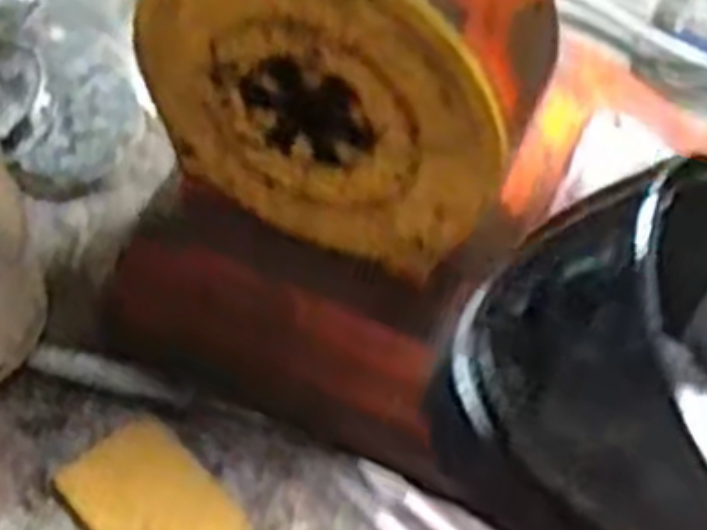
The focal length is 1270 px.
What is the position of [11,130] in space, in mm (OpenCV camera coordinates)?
(-157, -62, 574)

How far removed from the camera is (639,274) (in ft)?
0.910

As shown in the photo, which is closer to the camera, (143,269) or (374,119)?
(374,119)

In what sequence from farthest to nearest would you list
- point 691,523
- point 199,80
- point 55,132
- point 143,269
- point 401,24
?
point 55,132, point 143,269, point 199,80, point 401,24, point 691,523

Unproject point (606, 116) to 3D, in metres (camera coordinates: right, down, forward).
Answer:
(0.105, -0.062, 0.532)

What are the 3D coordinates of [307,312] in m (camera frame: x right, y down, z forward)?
(-0.017, 0.018, 0.479)

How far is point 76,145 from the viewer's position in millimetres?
590

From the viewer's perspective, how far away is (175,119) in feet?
1.468

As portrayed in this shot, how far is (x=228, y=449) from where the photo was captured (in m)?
0.526

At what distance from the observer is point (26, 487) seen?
508mm

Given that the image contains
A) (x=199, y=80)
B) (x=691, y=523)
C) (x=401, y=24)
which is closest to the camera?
(x=691, y=523)

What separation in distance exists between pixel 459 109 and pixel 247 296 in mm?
133

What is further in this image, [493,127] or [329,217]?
[329,217]

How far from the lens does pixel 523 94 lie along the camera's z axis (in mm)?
408

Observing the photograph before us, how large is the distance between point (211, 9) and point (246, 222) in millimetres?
92

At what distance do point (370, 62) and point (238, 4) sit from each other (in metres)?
0.046

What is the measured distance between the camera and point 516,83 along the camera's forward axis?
0.397 m

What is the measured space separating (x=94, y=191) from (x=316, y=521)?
19.0 centimetres

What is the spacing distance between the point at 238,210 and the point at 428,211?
0.076 meters

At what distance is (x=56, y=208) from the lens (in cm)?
58.6

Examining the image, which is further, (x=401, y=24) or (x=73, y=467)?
(x=73, y=467)

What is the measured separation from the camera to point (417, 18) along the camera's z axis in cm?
36.8

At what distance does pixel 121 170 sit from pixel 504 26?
10.14 inches
